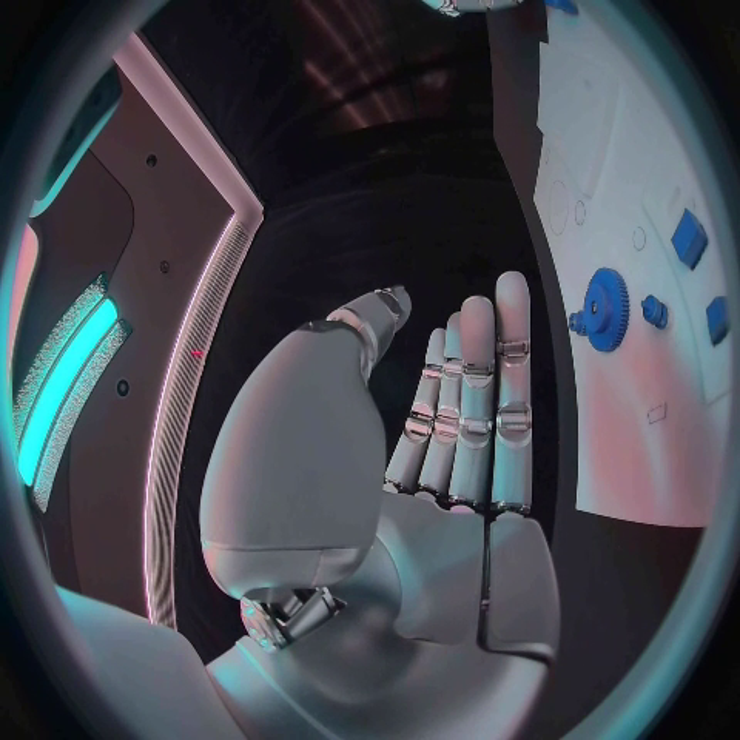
### Let me know the depth of pixel column 412, row 151. (in inches) Digits only.
40.9

### For this image, determine the depth of pixel column 447, row 164. (in inches) Digits only.
36.8

### As seen in the photo, which lies farther from the camera: pixel column 552, row 292 or pixel column 312, row 162?
pixel column 312, row 162

### What's the camera depth reading for pixel column 238, row 384? (in inches) Digits only.
36.5

### Taking depth into account, what's the distance between pixel column 412, row 151 and pixel column 552, row 292? (in inches) Digits only.
50.1

### Pixel column 185, row 324 and pixel column 324, row 184: which of them is farther from the lens?
pixel column 324, row 184

